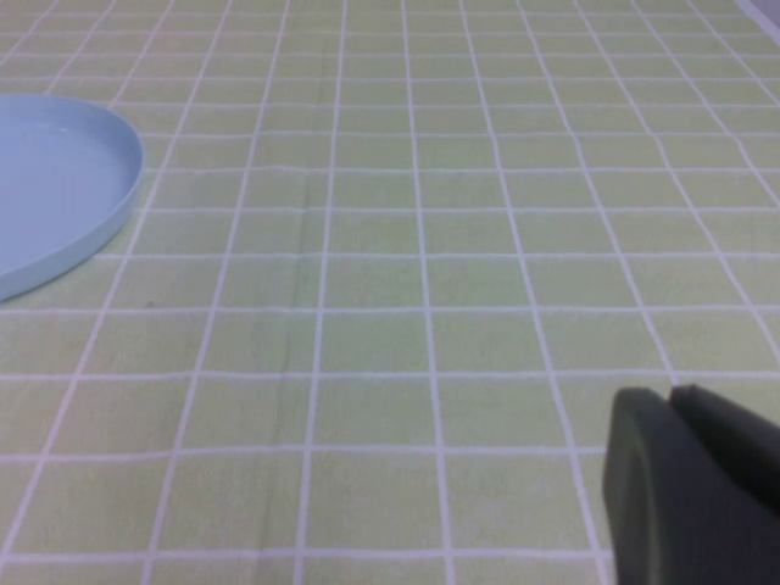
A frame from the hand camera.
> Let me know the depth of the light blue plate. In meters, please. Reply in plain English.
Approximately 0.423 m.
